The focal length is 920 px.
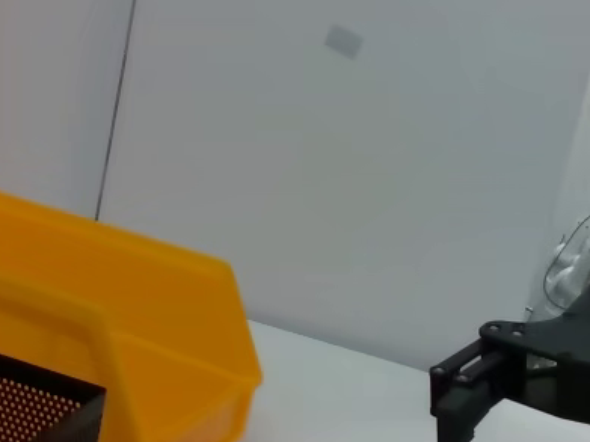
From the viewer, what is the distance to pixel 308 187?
0.830 m

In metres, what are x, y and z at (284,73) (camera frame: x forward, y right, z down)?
(0.821, -0.009, -0.132)

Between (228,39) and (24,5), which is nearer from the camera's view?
(24,5)

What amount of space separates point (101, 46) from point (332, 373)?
1.156 feet

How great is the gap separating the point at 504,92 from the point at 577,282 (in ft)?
3.913

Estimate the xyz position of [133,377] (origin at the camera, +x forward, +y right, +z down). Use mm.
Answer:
(540, -95, 93)

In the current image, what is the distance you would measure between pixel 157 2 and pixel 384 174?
260 mm

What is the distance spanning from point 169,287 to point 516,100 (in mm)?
385

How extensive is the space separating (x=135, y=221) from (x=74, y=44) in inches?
7.30

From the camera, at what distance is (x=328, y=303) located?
2.757 feet

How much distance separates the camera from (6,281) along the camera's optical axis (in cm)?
41.8

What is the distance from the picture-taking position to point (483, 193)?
80.0cm

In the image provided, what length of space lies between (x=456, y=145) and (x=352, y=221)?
11.2 cm

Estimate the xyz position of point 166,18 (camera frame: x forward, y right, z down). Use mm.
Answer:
(838, -117, -186)

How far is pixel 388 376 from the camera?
77.1 cm

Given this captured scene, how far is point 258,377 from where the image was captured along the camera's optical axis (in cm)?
52.9

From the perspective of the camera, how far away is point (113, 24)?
82.6 cm

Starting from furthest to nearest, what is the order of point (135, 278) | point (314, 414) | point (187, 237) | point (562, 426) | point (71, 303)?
point (187, 237), point (562, 426), point (314, 414), point (135, 278), point (71, 303)

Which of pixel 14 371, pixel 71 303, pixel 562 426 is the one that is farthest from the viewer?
pixel 562 426

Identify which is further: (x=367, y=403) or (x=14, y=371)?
(x=367, y=403)

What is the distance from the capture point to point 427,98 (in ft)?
2.618

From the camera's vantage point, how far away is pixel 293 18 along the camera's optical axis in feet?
2.666

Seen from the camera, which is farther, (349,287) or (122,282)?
(349,287)
